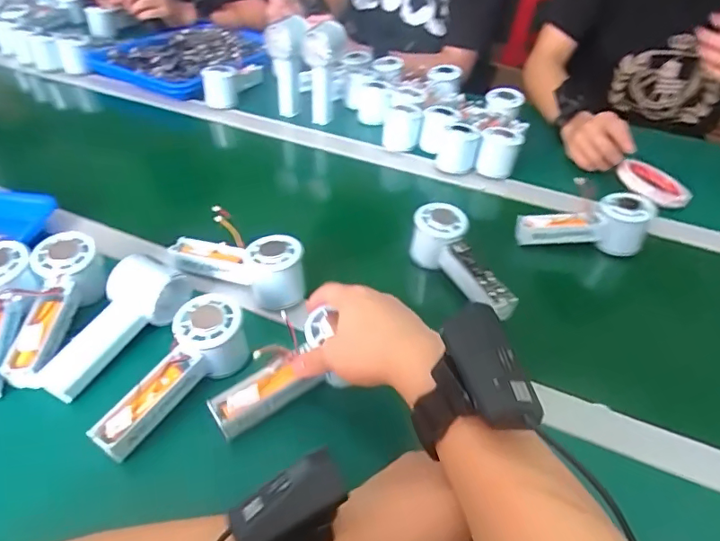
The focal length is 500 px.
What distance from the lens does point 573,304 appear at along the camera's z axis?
706 mm

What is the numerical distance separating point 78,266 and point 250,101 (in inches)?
24.89

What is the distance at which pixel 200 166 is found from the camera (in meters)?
1.070

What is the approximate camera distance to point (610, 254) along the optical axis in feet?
2.091

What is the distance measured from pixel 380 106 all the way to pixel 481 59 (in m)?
0.374

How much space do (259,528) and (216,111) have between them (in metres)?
0.776

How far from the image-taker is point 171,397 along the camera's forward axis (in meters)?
0.422

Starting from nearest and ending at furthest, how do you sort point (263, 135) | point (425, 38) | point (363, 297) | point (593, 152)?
point (363, 297) < point (593, 152) < point (263, 135) < point (425, 38)

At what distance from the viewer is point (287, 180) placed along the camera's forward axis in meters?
0.967

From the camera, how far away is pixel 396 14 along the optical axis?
48.19 inches

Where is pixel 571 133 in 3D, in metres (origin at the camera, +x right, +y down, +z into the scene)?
(0.330, -0.214, 0.784)

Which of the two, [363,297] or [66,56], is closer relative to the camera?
[363,297]

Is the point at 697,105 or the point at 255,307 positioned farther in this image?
the point at 697,105

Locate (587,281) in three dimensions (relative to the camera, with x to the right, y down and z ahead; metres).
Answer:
(0.304, 0.015, 0.672)

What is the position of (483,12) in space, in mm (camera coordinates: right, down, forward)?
(258, -540, 1052)

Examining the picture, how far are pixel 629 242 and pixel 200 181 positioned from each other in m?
0.872

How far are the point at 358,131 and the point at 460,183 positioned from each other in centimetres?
23.8

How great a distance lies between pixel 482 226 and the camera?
743mm

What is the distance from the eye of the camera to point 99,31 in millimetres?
1204

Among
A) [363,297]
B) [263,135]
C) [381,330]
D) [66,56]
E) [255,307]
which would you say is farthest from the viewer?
[66,56]

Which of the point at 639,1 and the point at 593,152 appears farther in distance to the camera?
the point at 639,1

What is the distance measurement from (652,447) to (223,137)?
80.6 centimetres

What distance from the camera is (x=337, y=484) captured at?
0.966 ft
